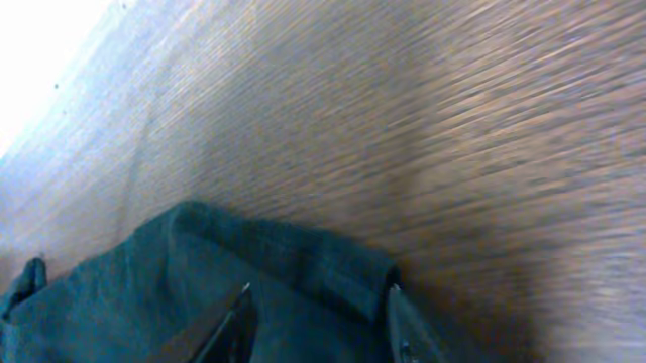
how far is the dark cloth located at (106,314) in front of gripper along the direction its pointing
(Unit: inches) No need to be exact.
3
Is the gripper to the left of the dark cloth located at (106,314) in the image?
No.
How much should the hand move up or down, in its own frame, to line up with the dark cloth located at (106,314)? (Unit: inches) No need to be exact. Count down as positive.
3
